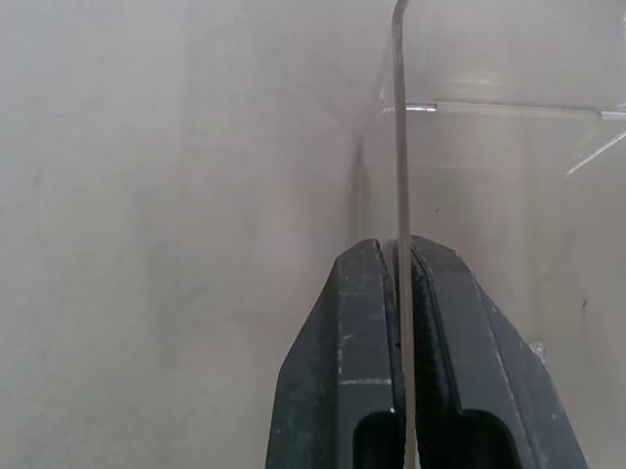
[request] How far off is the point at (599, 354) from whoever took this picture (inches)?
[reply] 4.8 in
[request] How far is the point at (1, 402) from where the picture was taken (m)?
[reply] 0.112 m
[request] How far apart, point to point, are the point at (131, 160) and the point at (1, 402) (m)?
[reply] 0.061 m
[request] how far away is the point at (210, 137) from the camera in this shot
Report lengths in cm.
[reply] 13.3 cm
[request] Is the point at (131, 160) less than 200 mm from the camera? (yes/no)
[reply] Yes
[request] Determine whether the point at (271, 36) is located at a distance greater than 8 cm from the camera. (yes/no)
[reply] Yes
